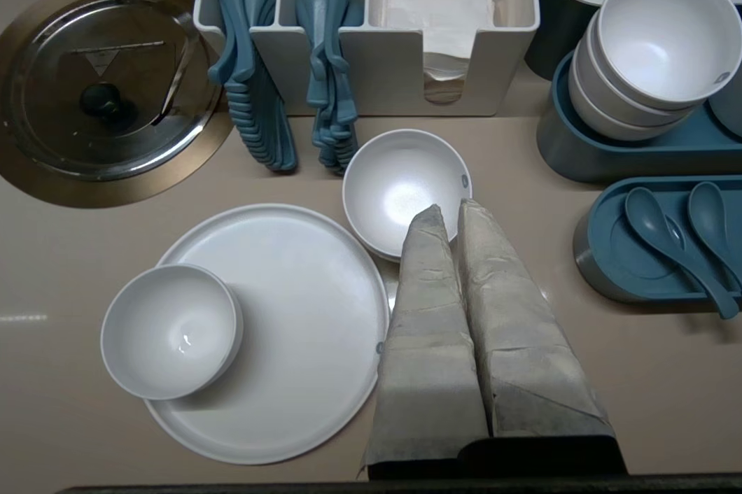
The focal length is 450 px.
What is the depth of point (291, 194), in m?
0.489
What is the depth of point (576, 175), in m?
0.480
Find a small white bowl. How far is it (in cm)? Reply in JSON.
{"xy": [671, 31], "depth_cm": 35.6}
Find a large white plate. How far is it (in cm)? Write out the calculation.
Position in the image: (292, 262)
Endpoints: (257, 463), (281, 204)
Apparent span = sqrt((281 - 257)^2 + (463 - 204)^2) = 260 px
Real span ≈ 25.0 cm
Distance from the camera = focal length * real span / apparent span = 450 * 25.0 / 260 = 43.3 cm
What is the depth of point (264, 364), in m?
0.441
